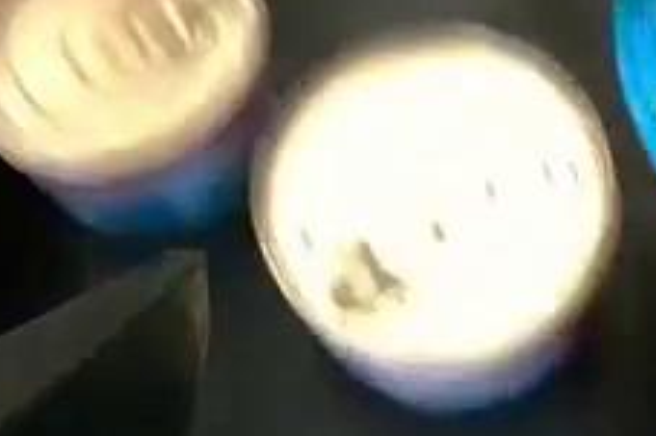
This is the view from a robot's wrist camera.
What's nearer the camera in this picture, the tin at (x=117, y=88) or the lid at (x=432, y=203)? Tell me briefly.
Pretty sure it's the lid.
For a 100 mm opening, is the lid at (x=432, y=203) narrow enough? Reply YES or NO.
YES
